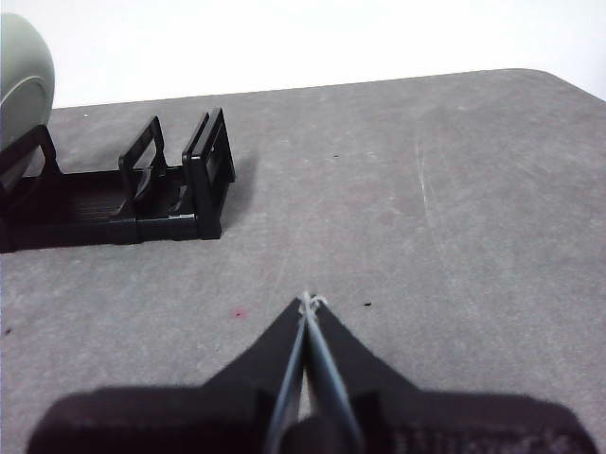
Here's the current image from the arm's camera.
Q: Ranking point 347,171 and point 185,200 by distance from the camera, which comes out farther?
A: Point 347,171
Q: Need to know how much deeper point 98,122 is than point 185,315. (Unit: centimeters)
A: 35.4 cm
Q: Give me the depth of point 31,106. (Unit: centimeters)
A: 38.8 cm
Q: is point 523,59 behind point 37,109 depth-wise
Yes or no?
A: Yes
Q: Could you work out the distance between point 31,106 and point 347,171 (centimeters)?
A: 30.6 cm
